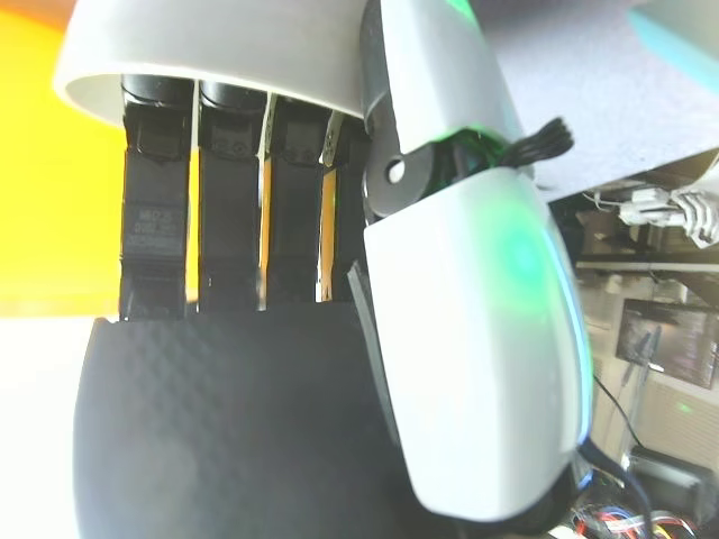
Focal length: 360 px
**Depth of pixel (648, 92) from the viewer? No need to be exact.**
17 cm

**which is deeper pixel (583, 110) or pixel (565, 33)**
pixel (583, 110)

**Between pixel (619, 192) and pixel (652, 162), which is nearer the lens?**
pixel (652, 162)

